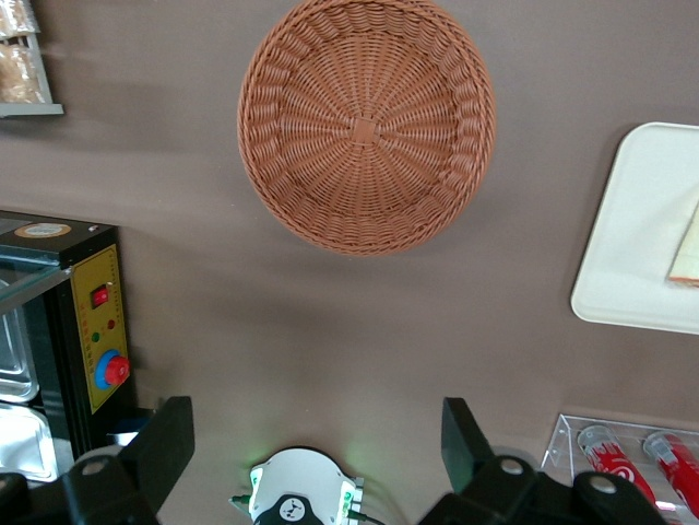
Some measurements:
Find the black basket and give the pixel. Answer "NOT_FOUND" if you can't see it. NOT_FOUND
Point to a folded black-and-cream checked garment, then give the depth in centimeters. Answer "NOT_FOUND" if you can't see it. NOT_FOUND
i need the depth for the basket @ [367, 123]
Use centimeters. Answer "NOT_FOUND" if you can't see it. 51.8 cm
